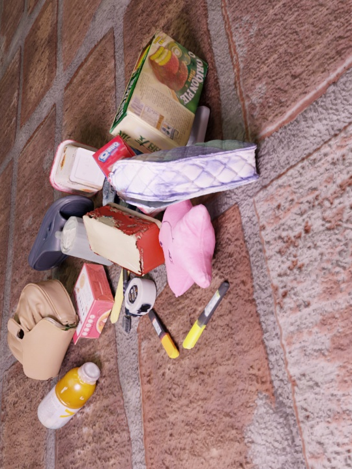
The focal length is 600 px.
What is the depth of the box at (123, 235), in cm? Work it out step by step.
Opposite edges: (83, 221), (163, 252)
True size parallel to the image plane ≈ 15.2 cm
Apparent size = √((163 - 83)² + (252 - 221)²) = 86 px
Depth = focal length · true size / apparent size = 600 · 15.2 / 86 = 106.0 cm
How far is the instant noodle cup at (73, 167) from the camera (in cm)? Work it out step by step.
Opposite edges: (72, 140), (72, 193)
True size parallel to the image plane ≈ 11.7 cm
Apparent size = 193 - 140 = 53 px
Depth = focal length · true size / apparent size = 600 · 11.7 / 53 = 132.5 cm
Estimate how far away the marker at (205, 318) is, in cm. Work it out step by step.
Opposite edges: (226, 280), (185, 348)
True size parallel to the image plane ≈ 12.0 cm
Apparent size = √((226 - 185)² + (348 - 280)²) = 79 px
Depth = focal length · true size / apparent size = 600 · 12.0 / 79 = 91.1 cm
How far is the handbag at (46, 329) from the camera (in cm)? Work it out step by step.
Opposite edges: (61, 283), (24, 373)
True size parallel to the image plane ≈ 20.2 cm
Apparent size = √((61 - 24)² + (373 - 283)²) = 97 px
Depth = focal length · true size / apparent size = 600 · 20.2 / 97 = 124.9 cm
